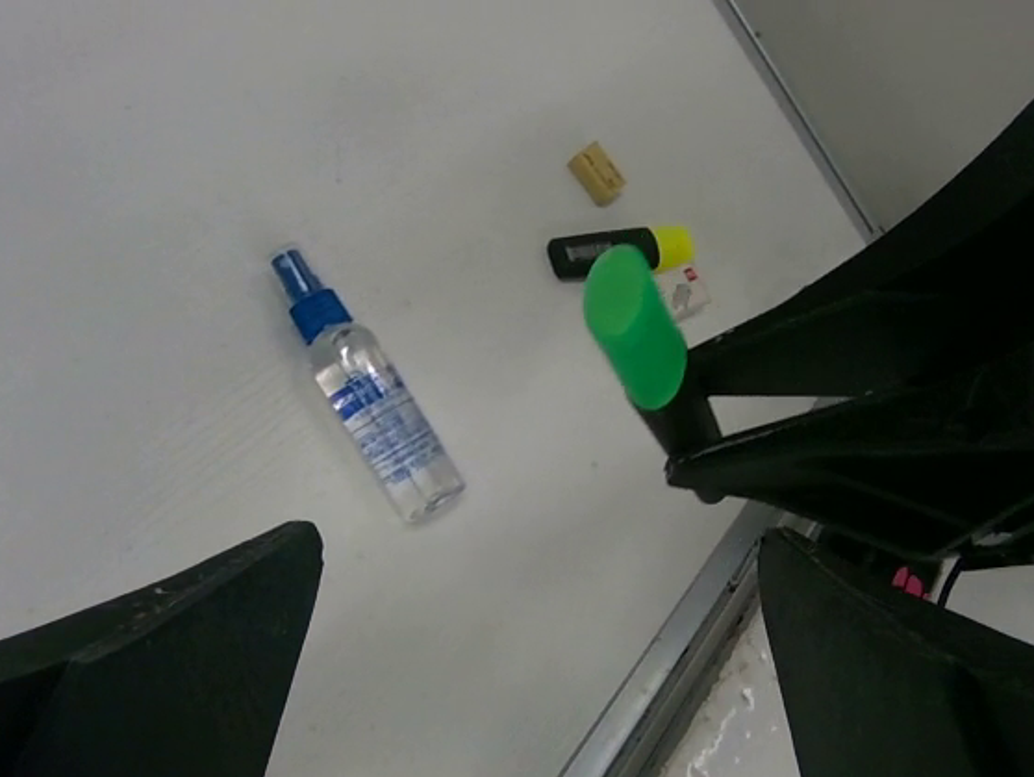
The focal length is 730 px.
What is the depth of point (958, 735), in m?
0.074
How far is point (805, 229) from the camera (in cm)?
57.3
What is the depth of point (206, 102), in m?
0.323
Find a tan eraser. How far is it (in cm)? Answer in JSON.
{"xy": [592, 165], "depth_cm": 43.4}
